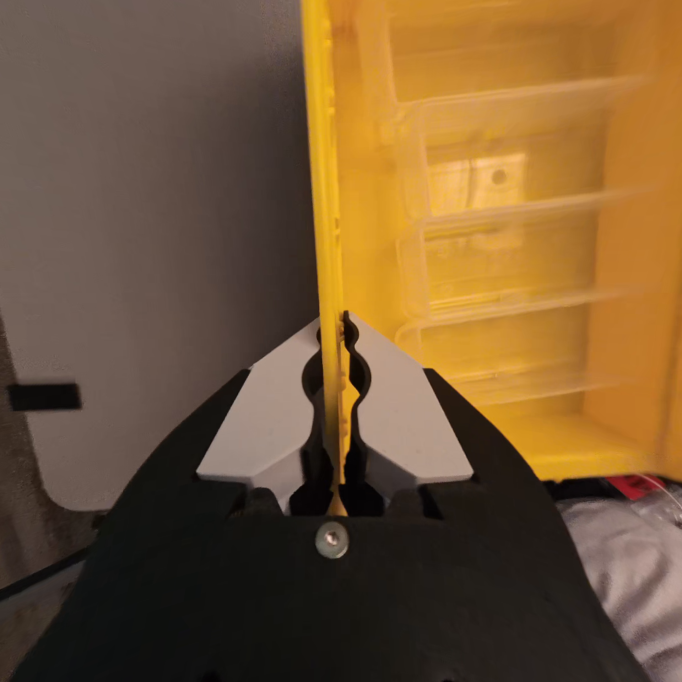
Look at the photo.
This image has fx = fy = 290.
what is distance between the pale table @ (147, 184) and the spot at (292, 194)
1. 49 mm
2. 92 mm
2

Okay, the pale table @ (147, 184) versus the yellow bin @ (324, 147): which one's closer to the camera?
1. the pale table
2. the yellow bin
2

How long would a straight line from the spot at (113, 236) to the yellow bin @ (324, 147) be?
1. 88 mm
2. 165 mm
2

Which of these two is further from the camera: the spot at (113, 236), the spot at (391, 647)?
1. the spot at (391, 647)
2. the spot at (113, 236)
2

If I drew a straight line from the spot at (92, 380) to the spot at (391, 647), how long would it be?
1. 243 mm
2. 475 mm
1

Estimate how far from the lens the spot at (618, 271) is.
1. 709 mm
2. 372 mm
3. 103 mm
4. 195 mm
4

